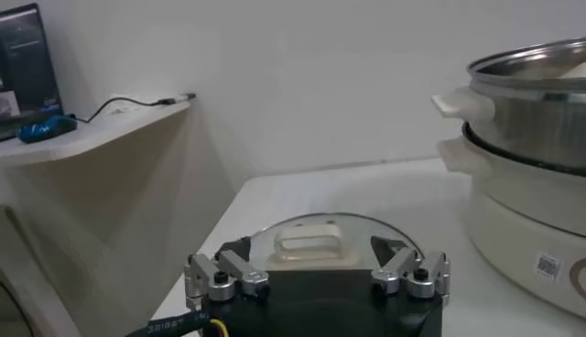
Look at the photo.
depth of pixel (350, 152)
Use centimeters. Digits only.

68.0

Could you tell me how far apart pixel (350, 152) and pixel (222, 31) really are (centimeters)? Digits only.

37.4

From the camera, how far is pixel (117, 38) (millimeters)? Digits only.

662

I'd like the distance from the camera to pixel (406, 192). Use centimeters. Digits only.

53.6

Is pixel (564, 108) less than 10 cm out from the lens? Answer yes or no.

no

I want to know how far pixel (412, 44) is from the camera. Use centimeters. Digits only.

57.8

